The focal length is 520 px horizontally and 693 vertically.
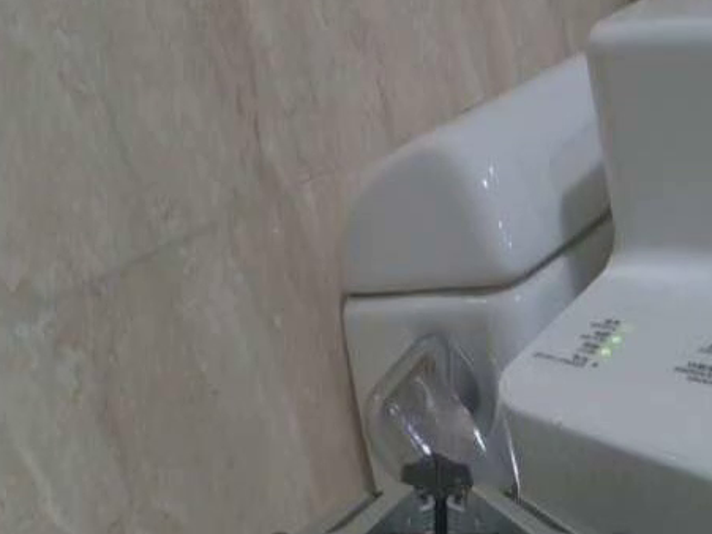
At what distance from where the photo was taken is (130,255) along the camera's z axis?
322 millimetres

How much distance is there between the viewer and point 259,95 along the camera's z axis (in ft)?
1.217

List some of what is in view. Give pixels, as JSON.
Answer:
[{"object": "chrome flush lever", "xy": [431, 397]}]

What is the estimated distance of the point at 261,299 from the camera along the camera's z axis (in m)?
0.361

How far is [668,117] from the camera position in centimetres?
19.1

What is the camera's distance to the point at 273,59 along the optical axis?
378mm

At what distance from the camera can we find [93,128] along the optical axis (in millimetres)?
316

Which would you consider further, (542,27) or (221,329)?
(542,27)

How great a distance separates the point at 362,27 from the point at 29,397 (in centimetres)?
29.7

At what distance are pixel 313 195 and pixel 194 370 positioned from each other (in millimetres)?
125

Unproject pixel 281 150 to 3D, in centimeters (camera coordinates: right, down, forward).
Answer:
(-5.2, -6.1, 37.7)

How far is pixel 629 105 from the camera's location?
0.659ft

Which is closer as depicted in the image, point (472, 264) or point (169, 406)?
point (472, 264)

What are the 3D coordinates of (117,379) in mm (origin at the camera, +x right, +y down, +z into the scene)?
(-139, 50, 313)

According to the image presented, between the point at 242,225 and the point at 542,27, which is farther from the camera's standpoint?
the point at 542,27

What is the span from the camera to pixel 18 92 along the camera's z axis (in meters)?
0.298

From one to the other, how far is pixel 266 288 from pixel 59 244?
120mm

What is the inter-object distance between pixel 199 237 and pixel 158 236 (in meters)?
0.024
